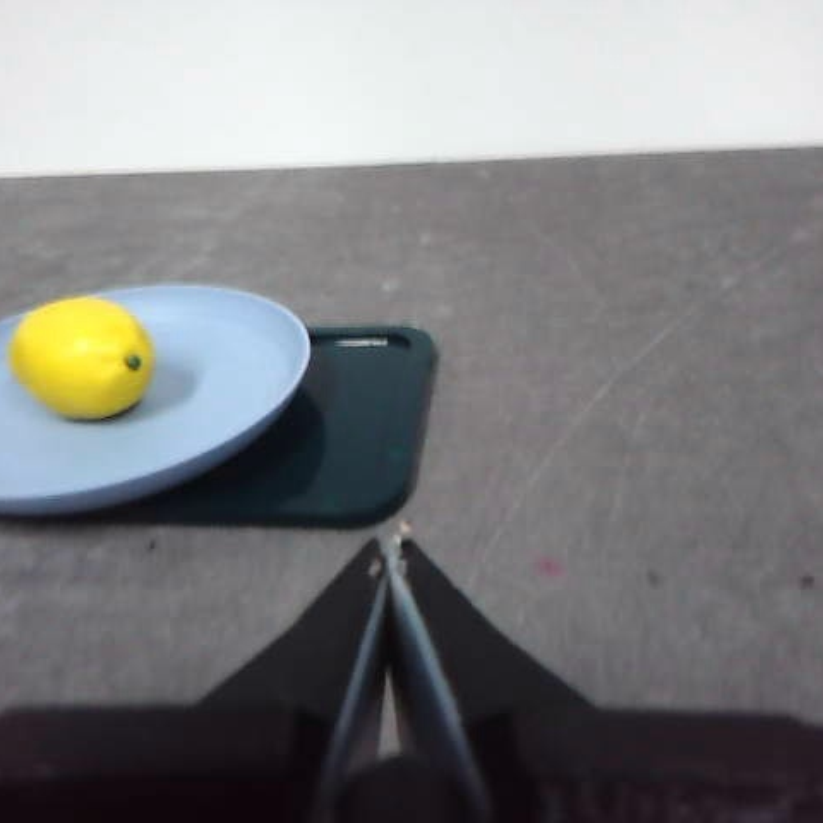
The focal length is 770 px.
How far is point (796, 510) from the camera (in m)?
0.306
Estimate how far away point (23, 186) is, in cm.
75.6
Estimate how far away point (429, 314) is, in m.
0.470
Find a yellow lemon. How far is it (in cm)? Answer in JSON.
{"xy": [79, 350], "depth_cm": 34.8}
